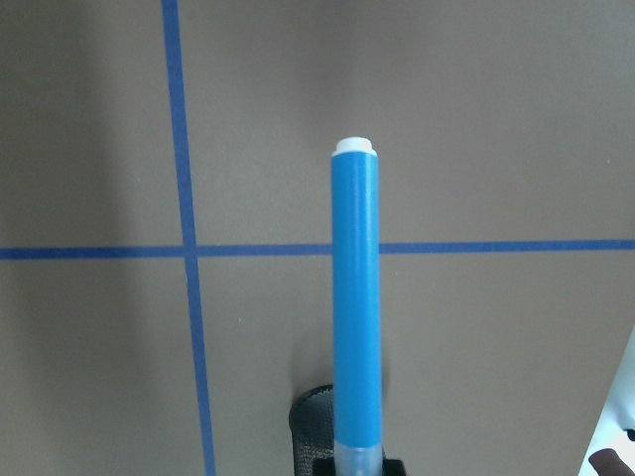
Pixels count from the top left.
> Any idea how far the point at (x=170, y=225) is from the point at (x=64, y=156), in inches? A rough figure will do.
3 inches
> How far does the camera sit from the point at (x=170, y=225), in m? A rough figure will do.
0.35 meters
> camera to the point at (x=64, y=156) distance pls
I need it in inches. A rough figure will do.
13 inches
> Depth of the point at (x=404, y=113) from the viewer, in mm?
334 millimeters
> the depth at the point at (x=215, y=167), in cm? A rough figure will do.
34 centimeters
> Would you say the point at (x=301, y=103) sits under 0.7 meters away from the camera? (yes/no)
yes
